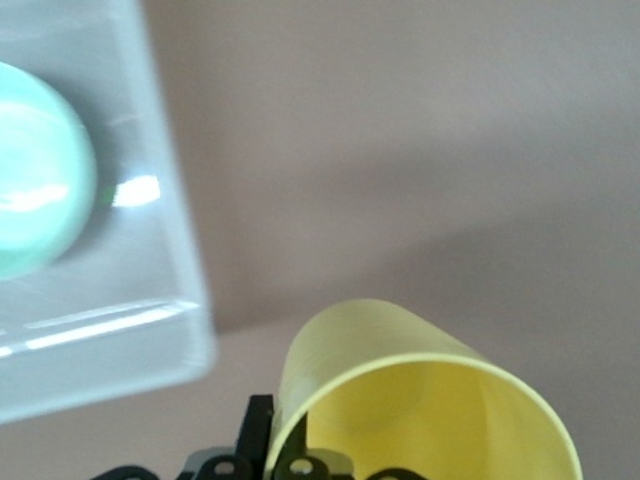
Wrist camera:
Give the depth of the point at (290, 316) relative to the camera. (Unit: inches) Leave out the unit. 13.8
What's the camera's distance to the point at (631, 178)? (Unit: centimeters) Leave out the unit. 37.0
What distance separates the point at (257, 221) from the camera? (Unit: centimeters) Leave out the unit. 34.1
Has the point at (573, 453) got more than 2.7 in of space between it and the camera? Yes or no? yes
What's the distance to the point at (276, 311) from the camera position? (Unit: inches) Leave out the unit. 13.7
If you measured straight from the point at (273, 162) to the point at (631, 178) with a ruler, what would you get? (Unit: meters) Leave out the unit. 0.246
